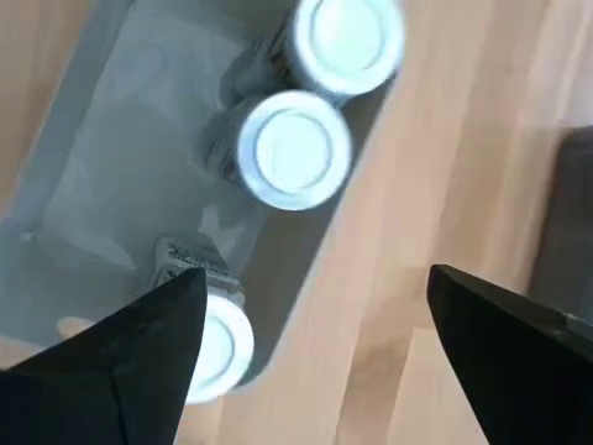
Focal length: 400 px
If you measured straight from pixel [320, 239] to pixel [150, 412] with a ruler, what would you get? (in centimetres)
13.2
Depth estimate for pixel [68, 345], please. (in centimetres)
6.4
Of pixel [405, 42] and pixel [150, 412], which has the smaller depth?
pixel [150, 412]
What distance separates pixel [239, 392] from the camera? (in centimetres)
28.3
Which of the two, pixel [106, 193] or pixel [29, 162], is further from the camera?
pixel [106, 193]
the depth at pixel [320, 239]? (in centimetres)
19.4
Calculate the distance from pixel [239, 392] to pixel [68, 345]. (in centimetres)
24.1
